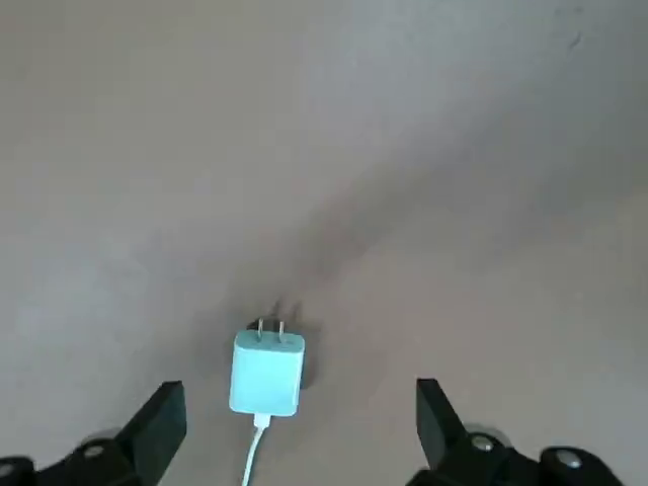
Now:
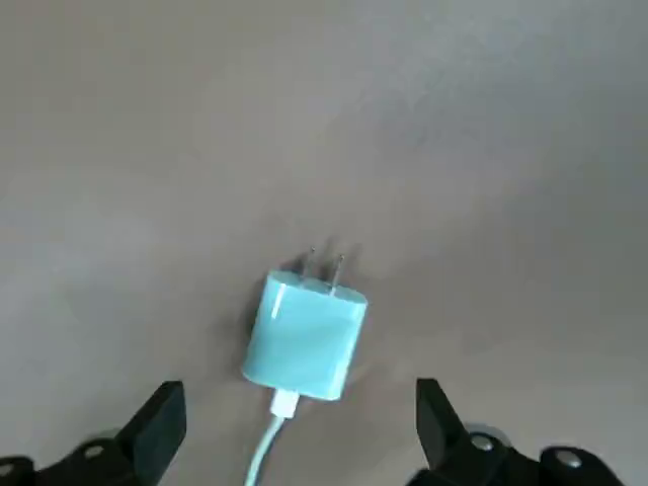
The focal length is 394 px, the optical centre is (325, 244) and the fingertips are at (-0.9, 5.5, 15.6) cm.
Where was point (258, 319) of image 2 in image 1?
[233, 367]
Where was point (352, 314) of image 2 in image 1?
[295, 360]
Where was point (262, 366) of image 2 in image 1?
[240, 400]
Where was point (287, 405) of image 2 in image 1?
[263, 421]
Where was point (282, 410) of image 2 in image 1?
[261, 424]
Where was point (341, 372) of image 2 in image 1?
[296, 396]
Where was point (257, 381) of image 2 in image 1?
[239, 410]
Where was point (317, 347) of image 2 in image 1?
[275, 384]
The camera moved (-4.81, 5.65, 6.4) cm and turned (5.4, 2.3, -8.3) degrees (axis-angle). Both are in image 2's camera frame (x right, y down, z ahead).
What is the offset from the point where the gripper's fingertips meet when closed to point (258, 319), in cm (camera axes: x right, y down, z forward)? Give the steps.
In image 1: (233, 367)
Lens distortion: small
With the camera's turn undone = (233, 367) rotated by (-5.4, -2.3, 8.3) degrees = (192, 394)
Disparity in y = 394 - 319 = 75 px
Pixels from centre = 394 - 244 = 150 px
Depth = (focal length * move down - pixels from centre * move ahead) / disparity = (394 * 5.65 - 150 * 6.4) / 75 = (2226.1 - 960) / 75 = 1266.1 / 75 = 16.9 cm
Right of the camera = (x - centre x) * depth / focal length = (258 - 325) * 16.9 / 394 = -2.9 cm
Down from the camera = (y - centre y) * depth / focal length = (319 - 244) * 16.9 / 394 = 3.2 cm
Offset = (right, down, depth) - fingertips = (-2.9, 3.2, 16.9) - (-0.9, 5.5, 15.6) = (-2.0, -2.3, 1.3) cm
Is that point where the fingertips would close? no
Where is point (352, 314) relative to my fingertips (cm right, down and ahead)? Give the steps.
In image 1: (295, 360)
Lens distortion: small
With the camera's turn undone = (295, 360) rotated by (-5.4, -2.3, 8.3) degrees = (258, 395)
Disparity in x = 258 - 352 = -94 px
Pixels from centre = 258 - 325 = -67 px
Depth = (focal length * move right - pixels from centre * move ahead) / disparity = (394 * (-4.81) - (-67) * 6.4) / (-94) = (-1895.14 - (-428.8)) / (-94) = -1466.34 / (-94) = 15.6 cm
Right of the camera = (x - centre x) * depth / focal length = (352 - 325) * 15.6 / 394 = 1.1 cm
Down from the camera = (y - centre y) * depth / focal length = (314 - 244) * 15.6 / 394 = 2.8 cm
Offset = (right, down, depth) - fingertips = (1.1, 2.8, 15.6) - (-0.9, 5.5, 15.6) = (2.0, -2.7, 0.0) cm
Is that point where the fingertips would close? no
